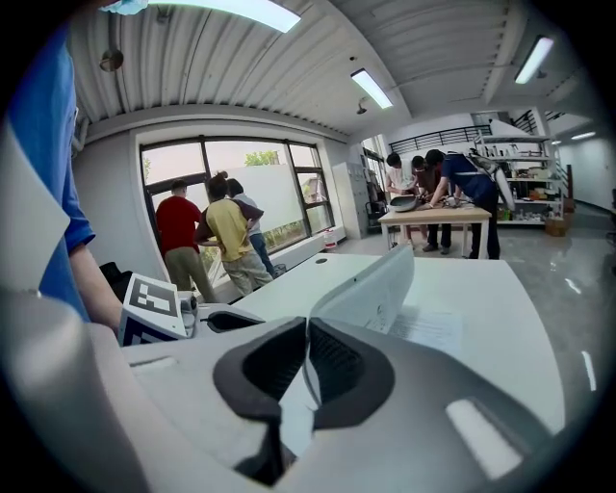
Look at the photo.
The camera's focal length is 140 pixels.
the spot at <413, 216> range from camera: 1161 mm
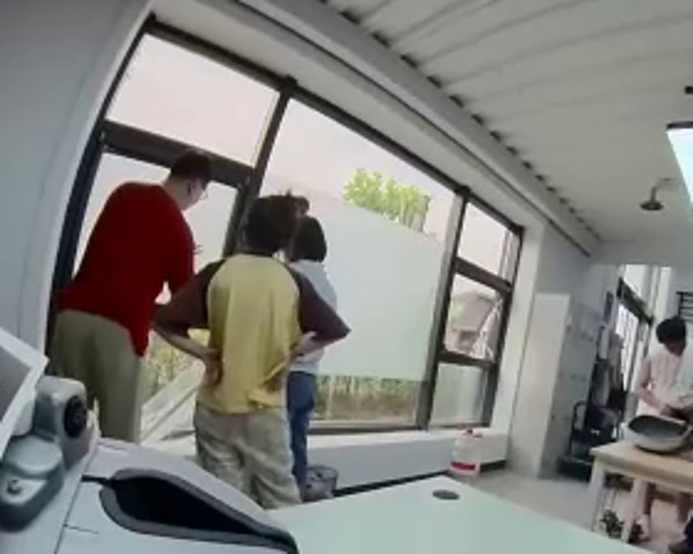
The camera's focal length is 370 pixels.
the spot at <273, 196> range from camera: 1496 mm
